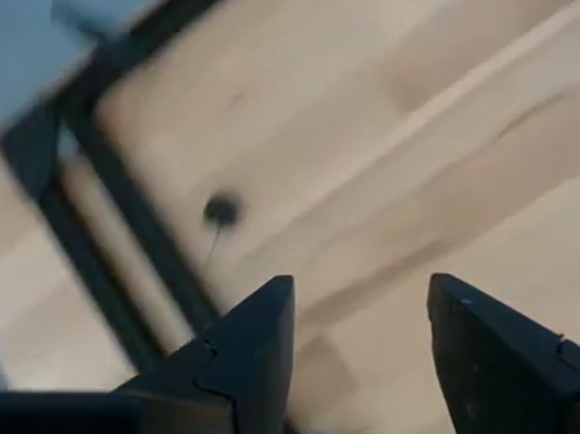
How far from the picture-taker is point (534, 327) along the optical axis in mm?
78

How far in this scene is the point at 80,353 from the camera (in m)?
0.362

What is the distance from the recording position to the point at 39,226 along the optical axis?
36.6 centimetres

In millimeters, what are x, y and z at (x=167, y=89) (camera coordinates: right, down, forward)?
(-89, -93, 362)

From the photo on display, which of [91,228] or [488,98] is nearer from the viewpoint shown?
[488,98]

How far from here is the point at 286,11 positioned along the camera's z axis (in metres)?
0.343

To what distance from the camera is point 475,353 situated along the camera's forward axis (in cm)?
8.1

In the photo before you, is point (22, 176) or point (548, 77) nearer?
point (548, 77)

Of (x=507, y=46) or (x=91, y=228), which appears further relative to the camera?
(x=91, y=228)

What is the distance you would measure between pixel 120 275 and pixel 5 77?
111.8cm

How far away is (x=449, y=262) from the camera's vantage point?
1.073ft

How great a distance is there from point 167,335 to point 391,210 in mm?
179

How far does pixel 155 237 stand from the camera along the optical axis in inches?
14.00

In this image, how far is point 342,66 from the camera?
33.6cm

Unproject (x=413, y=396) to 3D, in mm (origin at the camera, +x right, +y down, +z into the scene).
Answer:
(85, 123, 335)

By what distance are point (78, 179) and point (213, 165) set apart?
10.0cm

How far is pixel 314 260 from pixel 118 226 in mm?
144

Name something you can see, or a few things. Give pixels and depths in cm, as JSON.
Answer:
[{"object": "black frame rail", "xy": [127, 210], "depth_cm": 35.7}]
